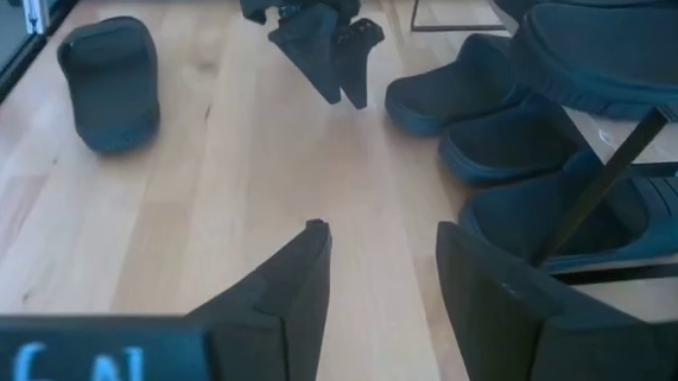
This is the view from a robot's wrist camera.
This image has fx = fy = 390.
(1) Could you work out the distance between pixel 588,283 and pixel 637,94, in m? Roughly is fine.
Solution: 0.18
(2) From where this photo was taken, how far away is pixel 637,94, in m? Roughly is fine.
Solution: 0.19
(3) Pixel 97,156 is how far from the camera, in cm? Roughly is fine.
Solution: 38
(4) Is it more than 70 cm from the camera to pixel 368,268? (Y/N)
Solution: N
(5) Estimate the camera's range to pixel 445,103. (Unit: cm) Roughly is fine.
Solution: 41
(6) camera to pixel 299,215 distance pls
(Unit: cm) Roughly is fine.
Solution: 34
